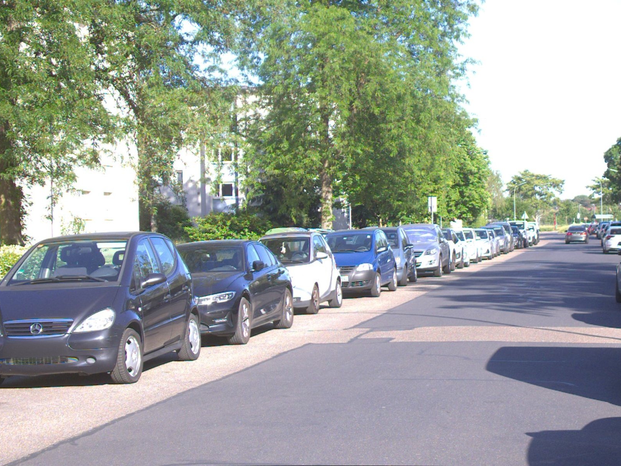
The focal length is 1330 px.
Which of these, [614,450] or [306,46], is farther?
[306,46]

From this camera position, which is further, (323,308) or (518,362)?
(323,308)

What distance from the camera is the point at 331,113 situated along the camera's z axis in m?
65.3

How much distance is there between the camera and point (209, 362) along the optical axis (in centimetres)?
1569

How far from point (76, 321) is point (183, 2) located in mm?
15402

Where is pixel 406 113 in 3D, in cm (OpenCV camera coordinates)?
(466, -580, 6473)

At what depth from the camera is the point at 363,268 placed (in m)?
29.7

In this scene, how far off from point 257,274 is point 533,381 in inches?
259

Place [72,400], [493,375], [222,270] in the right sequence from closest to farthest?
1. [72,400]
2. [493,375]
3. [222,270]

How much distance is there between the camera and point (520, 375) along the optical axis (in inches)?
531

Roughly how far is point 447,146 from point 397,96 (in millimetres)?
4754

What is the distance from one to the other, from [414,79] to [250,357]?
4865cm

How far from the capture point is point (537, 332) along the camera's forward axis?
18619mm

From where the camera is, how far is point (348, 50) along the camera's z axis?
64.0 m

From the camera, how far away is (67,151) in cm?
2591

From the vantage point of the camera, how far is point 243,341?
18.0 metres

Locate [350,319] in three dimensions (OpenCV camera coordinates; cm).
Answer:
(67, 145, 2254)

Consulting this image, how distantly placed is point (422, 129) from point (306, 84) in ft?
20.4

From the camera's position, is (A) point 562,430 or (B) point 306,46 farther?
(B) point 306,46

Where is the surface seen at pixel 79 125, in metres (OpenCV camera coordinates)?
(-4.63, -2.14, 26.73)

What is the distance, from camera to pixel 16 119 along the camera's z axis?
83.4 ft

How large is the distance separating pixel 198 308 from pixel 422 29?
5322 centimetres

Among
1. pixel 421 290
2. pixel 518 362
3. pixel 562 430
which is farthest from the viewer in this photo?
pixel 421 290
